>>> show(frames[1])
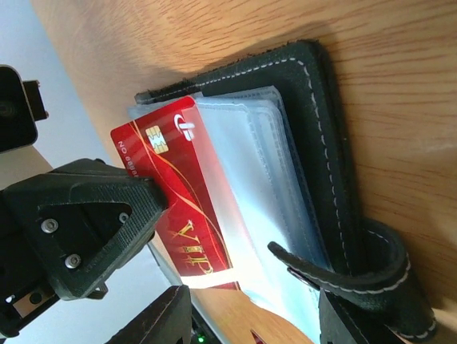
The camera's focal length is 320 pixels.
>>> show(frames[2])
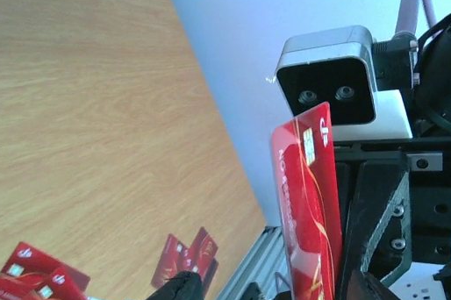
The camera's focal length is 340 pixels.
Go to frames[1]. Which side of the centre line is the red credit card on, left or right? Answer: Left.
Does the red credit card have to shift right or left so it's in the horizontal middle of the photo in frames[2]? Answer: Left.
